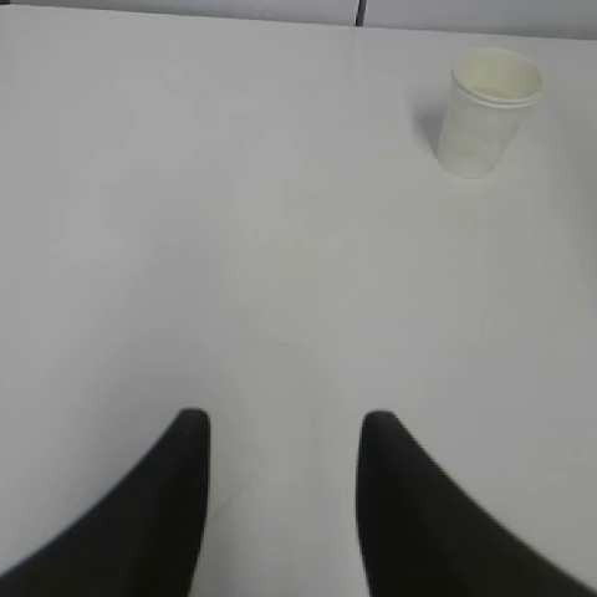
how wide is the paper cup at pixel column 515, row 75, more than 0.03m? Yes
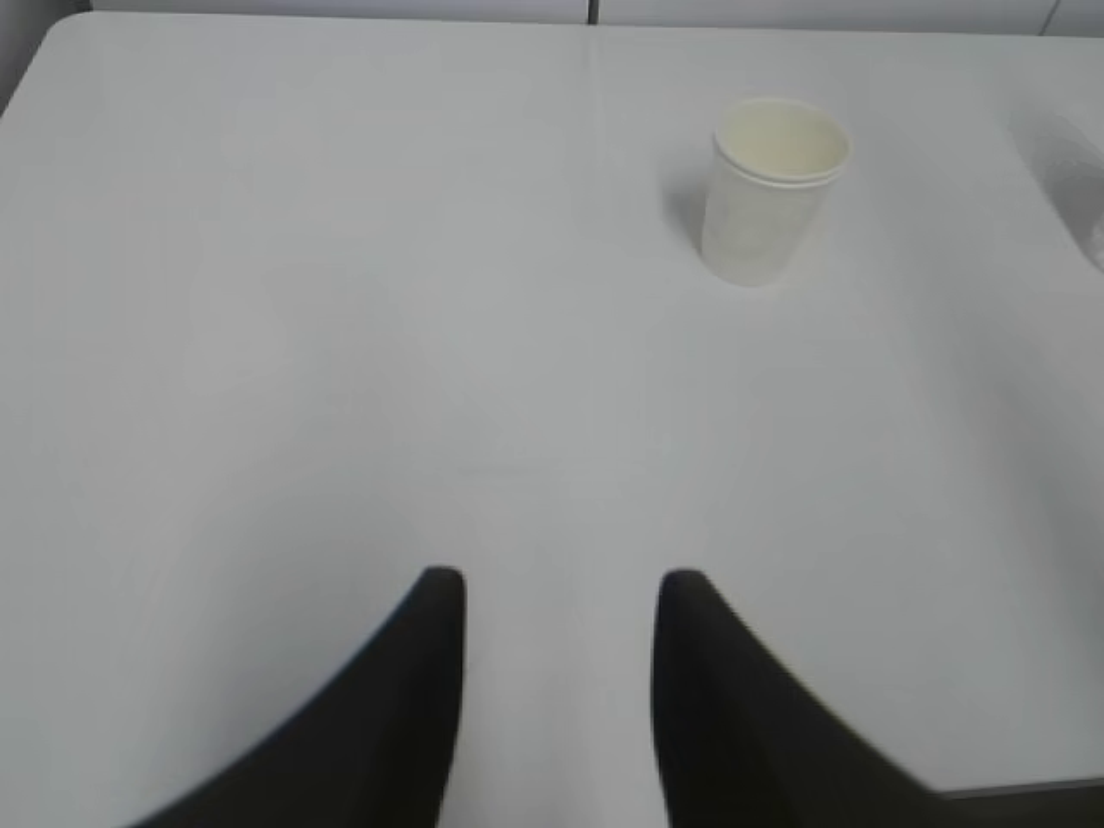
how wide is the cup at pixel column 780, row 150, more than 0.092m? No
